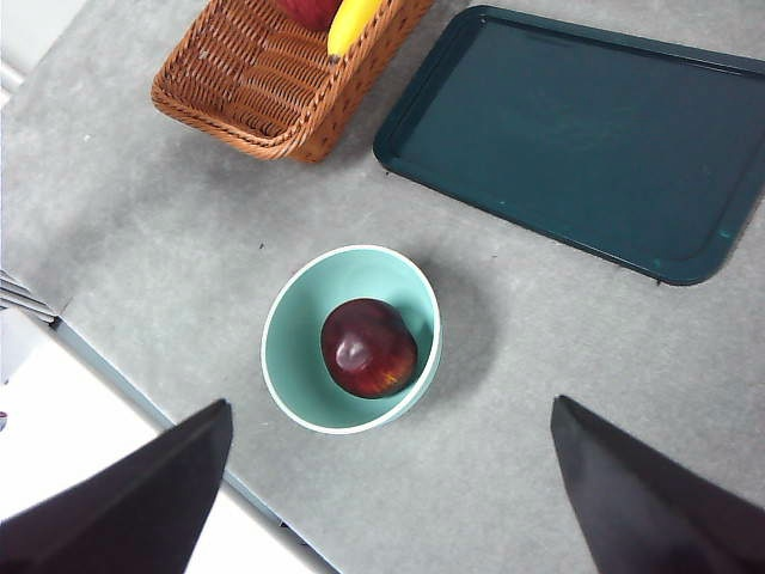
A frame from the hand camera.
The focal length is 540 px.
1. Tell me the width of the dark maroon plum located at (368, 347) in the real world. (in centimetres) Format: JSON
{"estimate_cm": 6.0}
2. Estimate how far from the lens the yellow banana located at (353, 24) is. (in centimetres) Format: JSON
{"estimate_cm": 43.4}
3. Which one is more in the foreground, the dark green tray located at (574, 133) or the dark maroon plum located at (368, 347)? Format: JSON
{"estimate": "dark maroon plum"}
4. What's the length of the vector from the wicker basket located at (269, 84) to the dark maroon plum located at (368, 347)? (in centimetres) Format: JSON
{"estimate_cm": 31.1}
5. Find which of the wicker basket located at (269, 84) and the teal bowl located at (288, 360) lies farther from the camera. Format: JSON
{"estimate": "wicker basket"}
